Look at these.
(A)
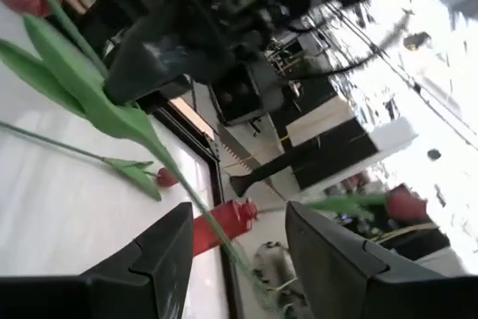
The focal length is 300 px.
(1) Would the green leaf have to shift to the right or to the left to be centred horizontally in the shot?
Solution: Right.
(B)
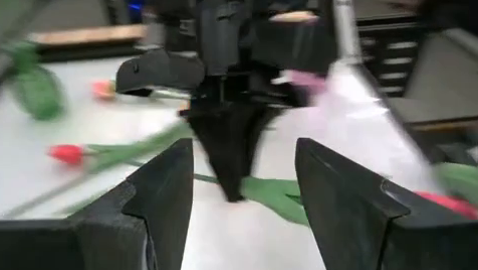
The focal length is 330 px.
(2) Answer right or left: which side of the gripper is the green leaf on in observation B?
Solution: Right.
